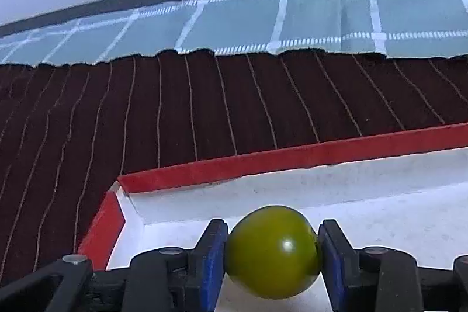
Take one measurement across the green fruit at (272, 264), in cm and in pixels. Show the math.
Real size ≈ 3.0 cm
Endpoints: (272, 205), (272, 298)
Apparent size = 298 − 205 = 93 px
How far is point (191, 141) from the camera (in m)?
0.274
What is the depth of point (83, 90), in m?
0.355
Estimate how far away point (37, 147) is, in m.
0.301
